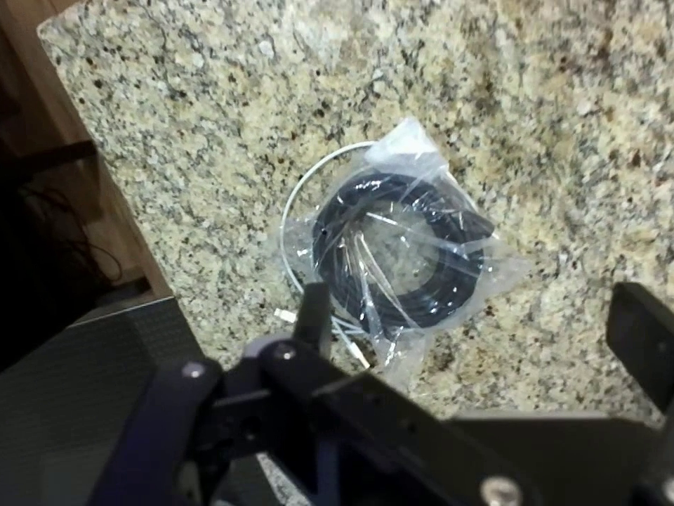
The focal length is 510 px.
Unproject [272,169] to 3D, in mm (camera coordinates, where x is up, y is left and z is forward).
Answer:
(67, 51, 416)

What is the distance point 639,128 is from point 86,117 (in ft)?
1.390

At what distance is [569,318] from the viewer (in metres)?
0.400

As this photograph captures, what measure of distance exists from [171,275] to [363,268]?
17.7 cm

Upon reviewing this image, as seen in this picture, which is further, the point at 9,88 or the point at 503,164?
the point at 9,88

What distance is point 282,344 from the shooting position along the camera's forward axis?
4.70 inches

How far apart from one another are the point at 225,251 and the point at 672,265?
35.7 centimetres

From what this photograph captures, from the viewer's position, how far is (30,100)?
1.398 metres

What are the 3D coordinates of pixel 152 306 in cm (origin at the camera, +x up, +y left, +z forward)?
(-15.1, 52.2, 150.9)

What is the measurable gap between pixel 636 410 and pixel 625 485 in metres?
0.408

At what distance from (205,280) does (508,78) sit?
30.2cm

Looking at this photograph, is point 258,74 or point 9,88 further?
point 9,88

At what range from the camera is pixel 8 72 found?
1.379 metres

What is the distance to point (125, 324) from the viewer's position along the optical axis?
154.0 cm

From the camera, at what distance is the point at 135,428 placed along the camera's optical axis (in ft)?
0.311

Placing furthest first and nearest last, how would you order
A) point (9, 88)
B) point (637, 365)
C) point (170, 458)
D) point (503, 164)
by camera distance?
point (9, 88) → point (503, 164) → point (637, 365) → point (170, 458)

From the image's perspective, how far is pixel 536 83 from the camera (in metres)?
0.345

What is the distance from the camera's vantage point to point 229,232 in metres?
0.446

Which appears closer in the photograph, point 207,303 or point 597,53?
point 597,53

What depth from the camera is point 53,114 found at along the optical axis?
1402 millimetres

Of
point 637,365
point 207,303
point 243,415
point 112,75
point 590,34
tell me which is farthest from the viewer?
point 207,303

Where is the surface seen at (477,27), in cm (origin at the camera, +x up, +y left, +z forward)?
(15.2, -9.5, 34.1)

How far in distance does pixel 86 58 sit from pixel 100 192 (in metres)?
1.128
